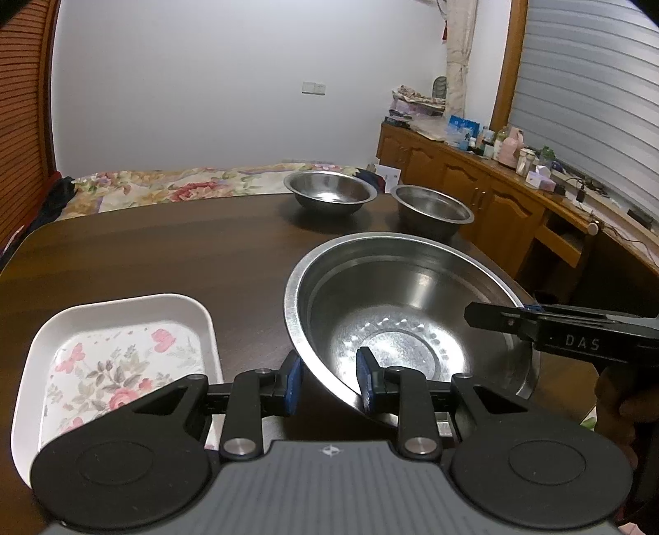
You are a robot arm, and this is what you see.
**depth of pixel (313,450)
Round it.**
6 cm

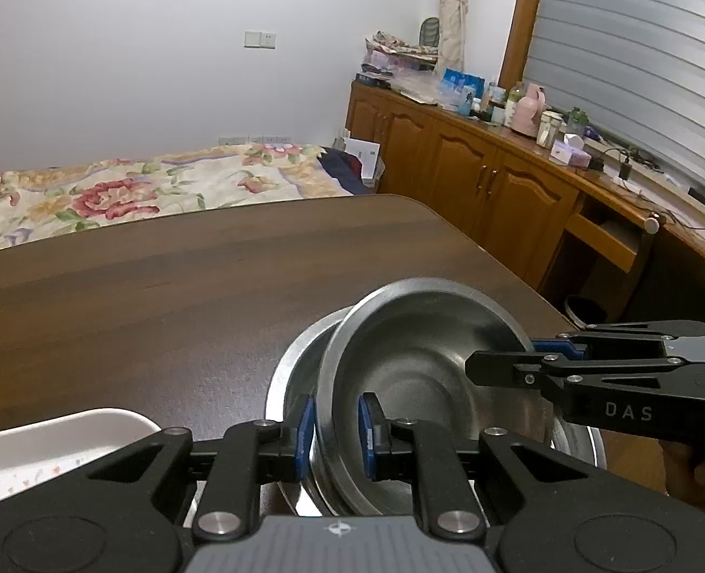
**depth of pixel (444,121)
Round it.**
163 cm

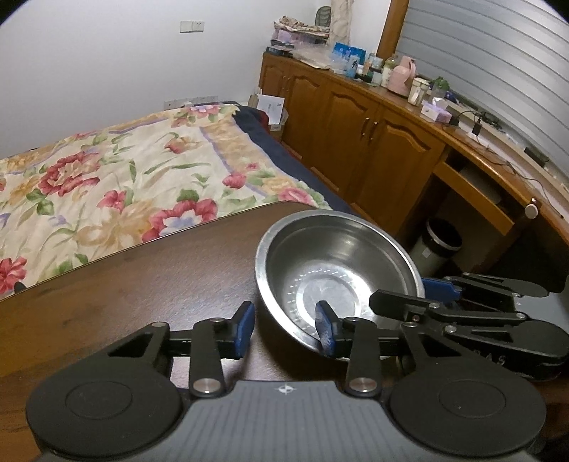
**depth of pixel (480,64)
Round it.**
87 cm

